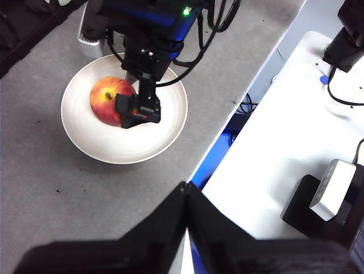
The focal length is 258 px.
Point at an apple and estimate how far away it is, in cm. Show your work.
Pixel: (105, 100)
Edge pixels: (101, 119), (119, 78)
Size in the image = sqrt((119 - 101)^2 + (119 - 78)^2) = 45 px
True size: about 7.0 cm
Depth = focal length * true size / size in the image = 258 * 7.0 / 45 = 40.1 cm
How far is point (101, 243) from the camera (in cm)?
5.7
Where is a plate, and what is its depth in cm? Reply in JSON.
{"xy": [97, 145], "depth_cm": 40.5}
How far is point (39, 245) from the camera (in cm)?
35.9
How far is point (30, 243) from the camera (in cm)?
35.9
